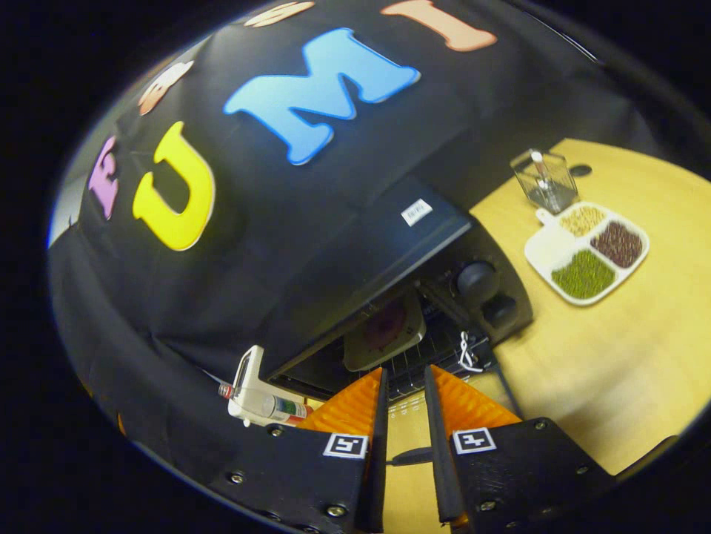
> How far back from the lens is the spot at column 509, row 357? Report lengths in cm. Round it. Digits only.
23
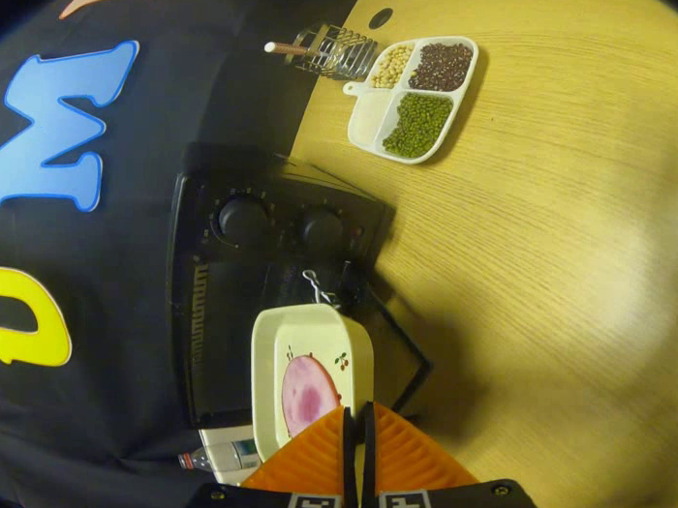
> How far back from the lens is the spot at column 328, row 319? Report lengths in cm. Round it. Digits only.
17
